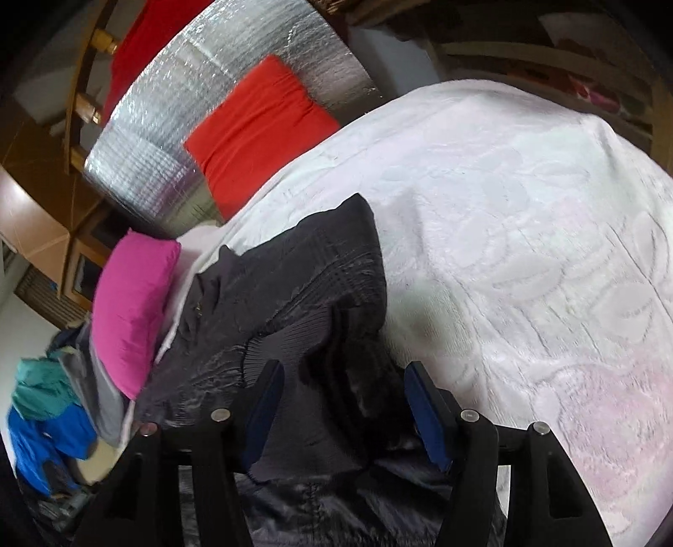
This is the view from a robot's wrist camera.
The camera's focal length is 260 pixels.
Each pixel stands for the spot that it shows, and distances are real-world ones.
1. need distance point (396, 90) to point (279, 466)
97.9 centimeters.
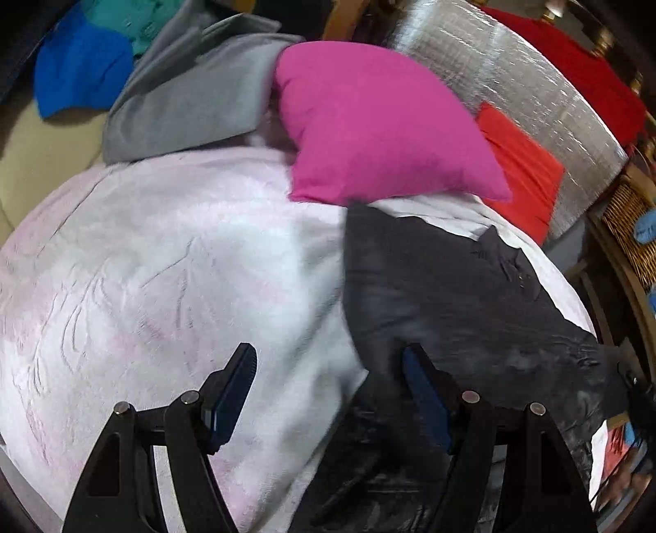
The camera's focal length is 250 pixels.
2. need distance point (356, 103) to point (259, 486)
37.7 centimeters.
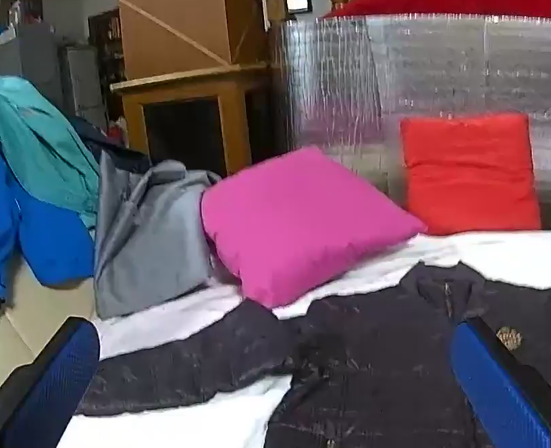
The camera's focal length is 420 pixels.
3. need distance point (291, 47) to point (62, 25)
476.9 centimeters.
